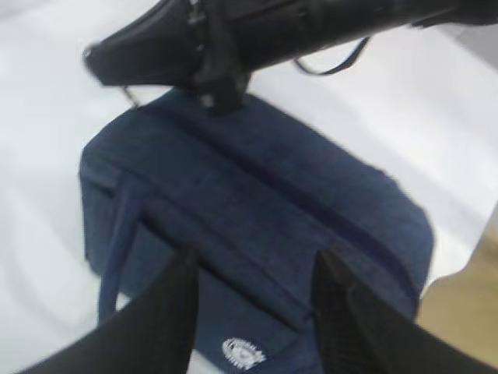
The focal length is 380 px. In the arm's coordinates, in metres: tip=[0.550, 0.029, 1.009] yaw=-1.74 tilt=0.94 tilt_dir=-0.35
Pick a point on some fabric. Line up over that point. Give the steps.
Fabric: pixel (254, 190)
Where the gripper would land: (180, 364)
Offset right in the picture ≈ 0.013 m
Offset up in the picture ≈ 0.065 m
Picture right, in the arm's axes = (cos(yaw), sin(yaw)) = (cos(-1.74), sin(-1.74)) = (-0.168, -0.986)
Picture up, in the arm's axes = (-sin(yaw), cos(yaw)) = (0.986, -0.168)
Move = offset right × picture right + offset up × picture up = 0.013 × (-0.168, -0.986) + 0.065 × (0.986, -0.168) = (0.062, -0.024) m
New position = tip + move = (0.550, 0.029) + (0.062, -0.024) = (0.612, 0.005) m
Distance to move = √(0.062² + (-0.024)²) = 0.066 m
Already lined up (within 0.02 m)? 0.066 ≥ 0.02, so no
